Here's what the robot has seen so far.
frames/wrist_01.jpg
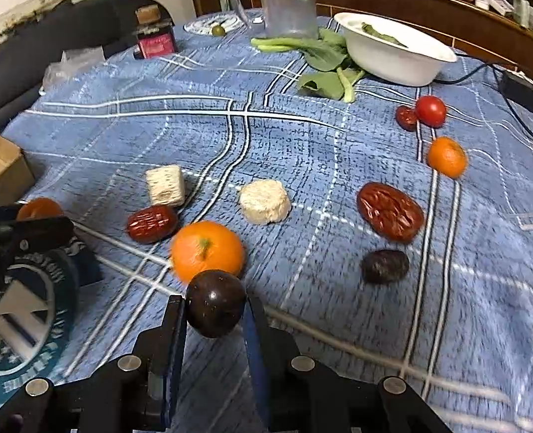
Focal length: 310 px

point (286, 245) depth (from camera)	17.1 centimetres
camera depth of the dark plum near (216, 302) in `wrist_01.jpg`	10.8 centimetres
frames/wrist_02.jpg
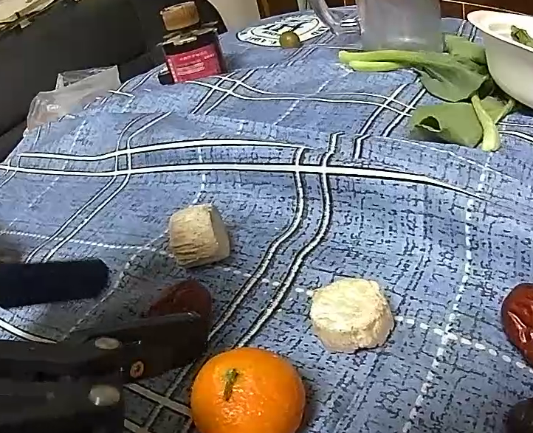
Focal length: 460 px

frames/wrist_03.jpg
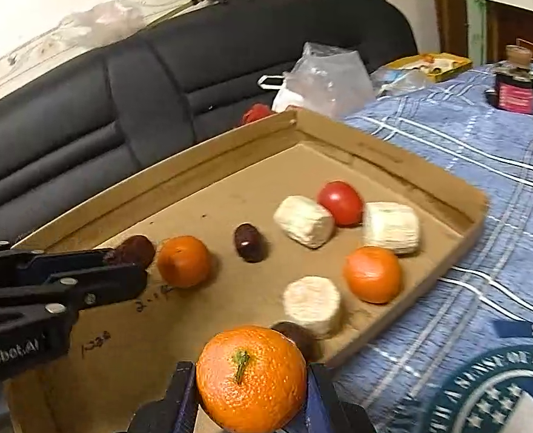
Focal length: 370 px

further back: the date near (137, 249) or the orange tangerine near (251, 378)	the date
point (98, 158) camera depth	95.0 centimetres
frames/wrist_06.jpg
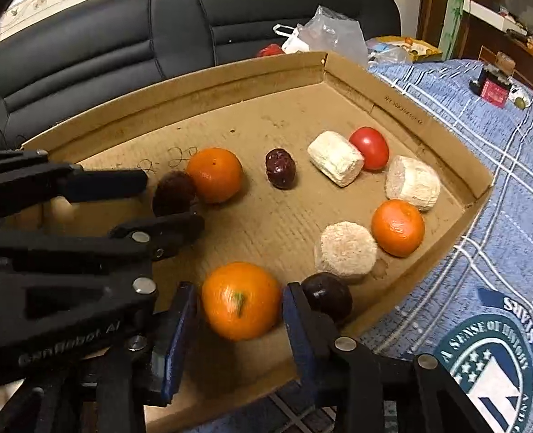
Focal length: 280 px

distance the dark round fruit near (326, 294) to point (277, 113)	16.5 centimetres
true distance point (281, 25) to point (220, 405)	103.1 centimetres
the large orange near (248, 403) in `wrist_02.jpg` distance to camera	12.0 centimetres
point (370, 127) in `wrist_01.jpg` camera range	24.1 centimetres
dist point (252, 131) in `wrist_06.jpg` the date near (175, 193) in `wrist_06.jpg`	9.7 centimetres
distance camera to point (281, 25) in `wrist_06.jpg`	81.3 centimetres
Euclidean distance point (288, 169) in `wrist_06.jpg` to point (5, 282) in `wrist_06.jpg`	15.3 centimetres
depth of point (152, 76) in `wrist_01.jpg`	33.8 centimetres
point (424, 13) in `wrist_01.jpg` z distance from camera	61.6 centimetres
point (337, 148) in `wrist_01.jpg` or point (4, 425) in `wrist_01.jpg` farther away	point (337, 148) in `wrist_01.jpg`
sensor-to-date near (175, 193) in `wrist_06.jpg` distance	14.0 centimetres
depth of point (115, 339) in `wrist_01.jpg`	13.4 centimetres
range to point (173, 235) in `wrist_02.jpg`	20.2 centimetres
